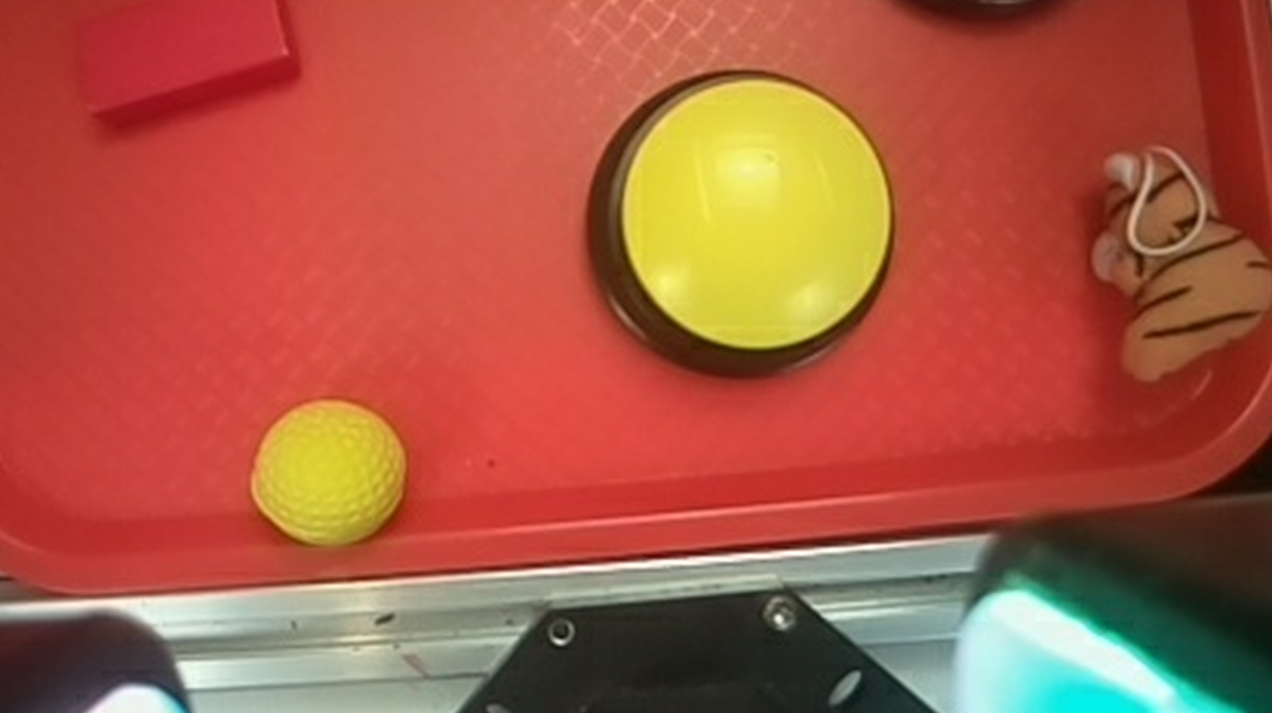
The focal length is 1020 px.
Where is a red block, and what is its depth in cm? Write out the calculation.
Position in the image: (207, 41)
Edges: (80, 77), (284, 21)
Size in pixels = √((284 - 80)² + (77 - 21)²) = 212 px
Physical size ≈ 6.0 cm
Depth = focal length · physical size / size in pixels = 1020 · 6.0 / 212 = 28.9 cm
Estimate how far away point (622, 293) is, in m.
0.273
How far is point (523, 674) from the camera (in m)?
0.273
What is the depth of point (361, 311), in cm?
28.6
